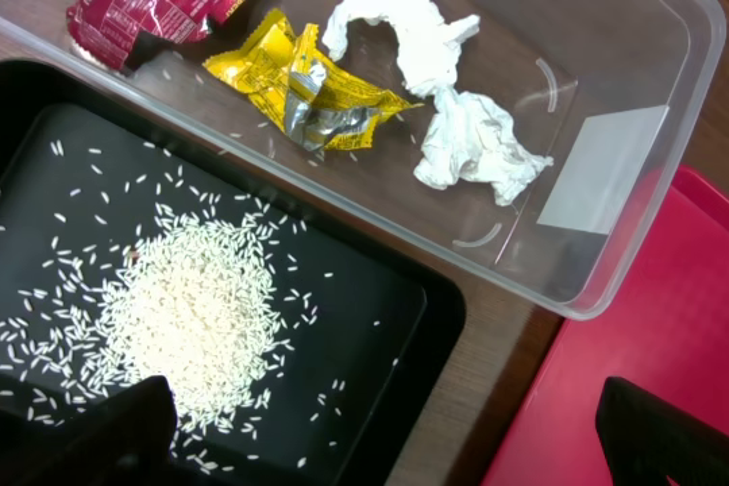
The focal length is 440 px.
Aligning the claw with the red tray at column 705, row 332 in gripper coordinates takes 273 millimetres to the right and 162 millimetres down.
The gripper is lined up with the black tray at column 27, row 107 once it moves 183 millimetres to the left and 38 millimetres up.
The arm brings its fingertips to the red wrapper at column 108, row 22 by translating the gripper 139 millimetres to the left, 77 millimetres up and 169 millimetres forward.
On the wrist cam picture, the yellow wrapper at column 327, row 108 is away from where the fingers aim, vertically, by 33 millimetres up.
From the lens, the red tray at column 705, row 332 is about 375 millimetres away.
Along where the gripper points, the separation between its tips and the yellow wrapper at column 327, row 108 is 178 millimetres.
